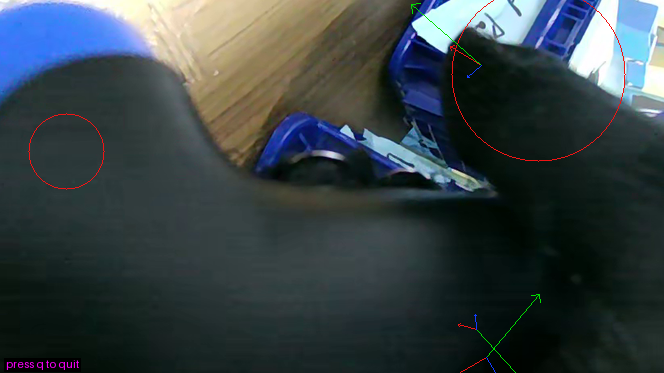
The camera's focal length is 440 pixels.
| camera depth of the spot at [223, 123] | 25.2 cm |
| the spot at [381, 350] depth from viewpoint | 6.7 cm |
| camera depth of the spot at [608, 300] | 6.7 cm |
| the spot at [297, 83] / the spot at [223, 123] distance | 6.8 cm |
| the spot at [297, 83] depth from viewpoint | 29.7 cm |
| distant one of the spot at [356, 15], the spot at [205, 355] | The spot at [356, 15] |
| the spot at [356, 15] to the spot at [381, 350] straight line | 29.5 cm |
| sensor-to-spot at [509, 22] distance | 36.9 cm |
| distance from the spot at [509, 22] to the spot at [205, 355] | 38.9 cm |
